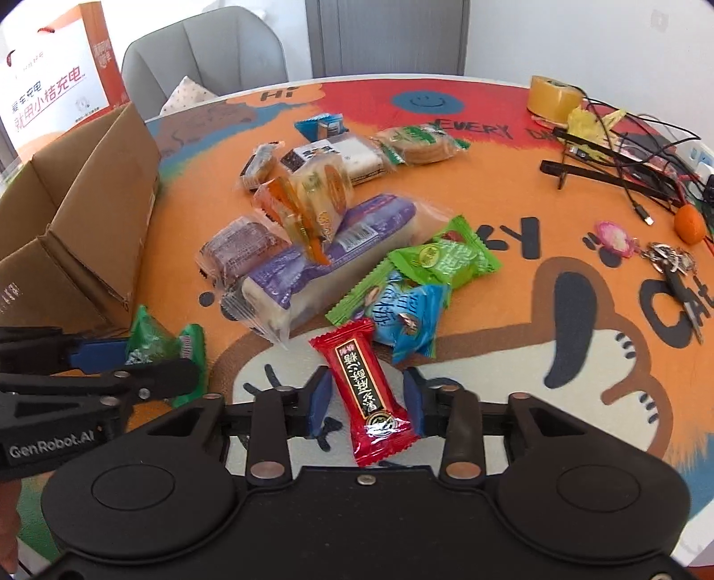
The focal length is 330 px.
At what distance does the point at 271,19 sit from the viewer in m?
1.263

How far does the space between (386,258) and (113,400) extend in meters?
0.154

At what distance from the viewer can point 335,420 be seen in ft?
0.514

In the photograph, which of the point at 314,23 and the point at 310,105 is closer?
the point at 310,105

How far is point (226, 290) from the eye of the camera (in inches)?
7.88

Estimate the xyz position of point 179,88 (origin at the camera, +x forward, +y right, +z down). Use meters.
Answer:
(0.652, -0.494, -0.543)

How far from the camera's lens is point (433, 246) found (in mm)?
191

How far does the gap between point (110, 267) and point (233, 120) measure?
0.971 ft

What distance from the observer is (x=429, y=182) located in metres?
0.265

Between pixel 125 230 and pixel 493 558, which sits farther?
pixel 125 230

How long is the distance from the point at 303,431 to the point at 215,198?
0.801ft

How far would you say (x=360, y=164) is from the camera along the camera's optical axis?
24.9cm

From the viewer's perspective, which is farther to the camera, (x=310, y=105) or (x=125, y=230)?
(x=310, y=105)

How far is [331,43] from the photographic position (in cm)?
142.9

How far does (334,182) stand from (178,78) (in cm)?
85.8

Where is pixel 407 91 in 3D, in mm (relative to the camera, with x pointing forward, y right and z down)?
(400, 57, -281)

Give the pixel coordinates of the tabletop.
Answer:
(512, 188)

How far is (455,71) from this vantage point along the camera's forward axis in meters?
1.588
